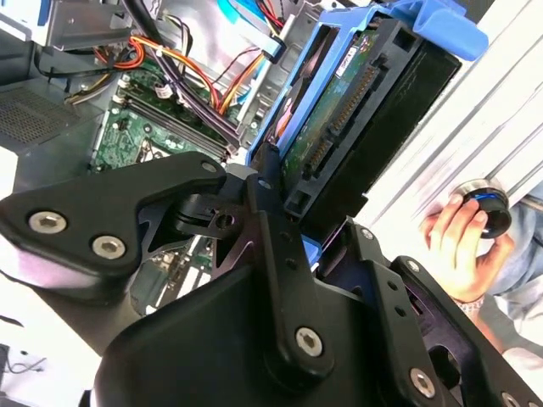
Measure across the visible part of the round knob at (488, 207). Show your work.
True size ≈ 7.5 cm
Endpoints: (471, 180), (504, 232)
Size in the image = sqrt((504 - 471)^2 + (232 - 180)^2) = 62 px
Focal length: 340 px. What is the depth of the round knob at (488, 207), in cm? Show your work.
Distance = focal length * true size / size in the image = 340 * 7.5 / 62 = 41.1 cm
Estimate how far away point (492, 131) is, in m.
0.405
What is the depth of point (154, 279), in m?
0.459
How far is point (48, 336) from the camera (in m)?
0.066
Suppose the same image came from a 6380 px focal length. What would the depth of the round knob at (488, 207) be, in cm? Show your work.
Distance = focal length * true size / size in the image = 6380 * 7.5 / 62 = 771.8 cm
